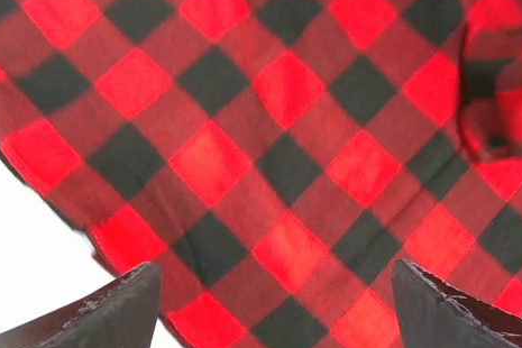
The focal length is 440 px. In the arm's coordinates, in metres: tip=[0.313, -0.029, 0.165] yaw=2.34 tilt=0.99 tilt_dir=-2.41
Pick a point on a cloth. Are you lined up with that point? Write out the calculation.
Cloth: at (272, 122)
Where the gripper would land if lowered straight down: (265, 265)
Offset right in the image ≈ 0.006 m
Offset up in the image ≈ 0.098 m
Image right, in the arm's axes = (cos(yaw), sin(yaw)) = (cos(2.34), sin(2.34)) = (-0.696, 0.718)
Image up, in the arm's axes = (-sin(yaw), cos(yaw)) = (-0.718, -0.696)
Move = offset right × image right + offset up × image up = 0.006 × (-0.696, 0.718) + 0.098 × (-0.718, -0.696) = (-0.075, -0.064) m
Goal = tip + move = (0.313, -0.029) + (-0.075, -0.064) = (0.238, -0.093) m
Distance to move = √((-0.075)² + (-0.064)²) = 0.099 m
Lined up (within 0.02 m)? 0.099 ≥ 0.02, so no
